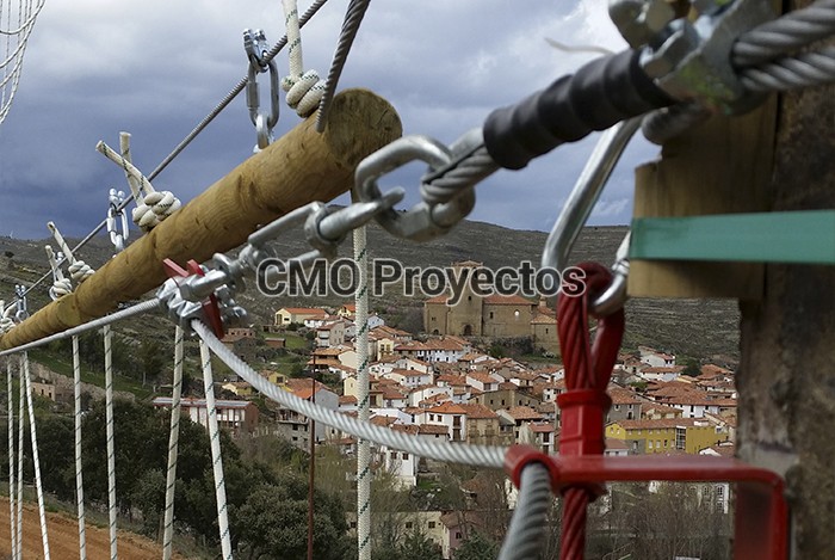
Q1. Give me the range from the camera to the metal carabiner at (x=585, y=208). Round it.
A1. 29in

